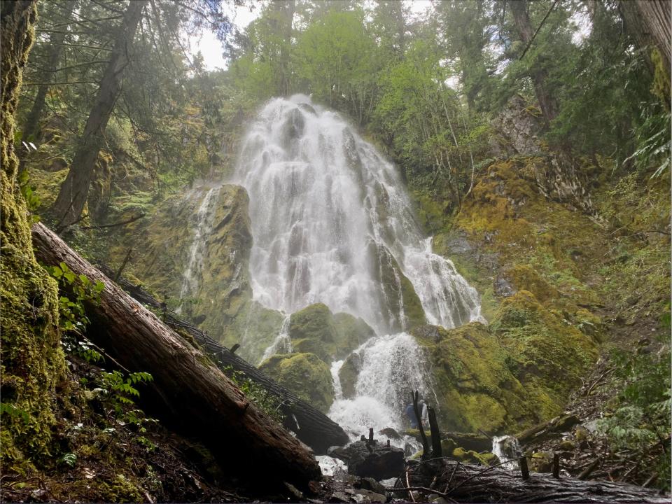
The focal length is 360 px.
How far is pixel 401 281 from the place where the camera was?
1455 centimetres

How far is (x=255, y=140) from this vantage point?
22.5 metres

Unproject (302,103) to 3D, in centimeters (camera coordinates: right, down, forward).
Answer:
(-249, -1087, 2655)

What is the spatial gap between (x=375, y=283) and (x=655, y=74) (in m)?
11.2

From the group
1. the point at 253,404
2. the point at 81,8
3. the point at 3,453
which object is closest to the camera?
the point at 3,453

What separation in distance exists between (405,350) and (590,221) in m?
9.66

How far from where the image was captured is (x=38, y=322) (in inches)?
79.0

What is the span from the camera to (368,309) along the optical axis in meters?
14.1

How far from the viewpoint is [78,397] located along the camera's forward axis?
2236 millimetres

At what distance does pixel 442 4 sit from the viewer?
16938 mm

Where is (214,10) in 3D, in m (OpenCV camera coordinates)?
(-2.46, -4.91, 7.33)

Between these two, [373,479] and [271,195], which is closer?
[373,479]

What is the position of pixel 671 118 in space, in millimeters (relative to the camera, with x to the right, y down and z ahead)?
(3518, -1398, 3789)

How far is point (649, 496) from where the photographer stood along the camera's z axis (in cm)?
281

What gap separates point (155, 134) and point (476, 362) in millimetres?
9058

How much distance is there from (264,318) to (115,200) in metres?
7.62

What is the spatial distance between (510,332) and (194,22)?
10164 mm

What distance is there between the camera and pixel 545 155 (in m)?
15.8

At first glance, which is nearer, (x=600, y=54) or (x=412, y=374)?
(x=600, y=54)

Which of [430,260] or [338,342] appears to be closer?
[338,342]

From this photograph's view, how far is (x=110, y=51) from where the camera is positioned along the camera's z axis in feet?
24.0

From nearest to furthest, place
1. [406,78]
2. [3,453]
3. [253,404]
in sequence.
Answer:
[3,453] < [253,404] < [406,78]

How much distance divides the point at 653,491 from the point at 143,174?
1793 cm
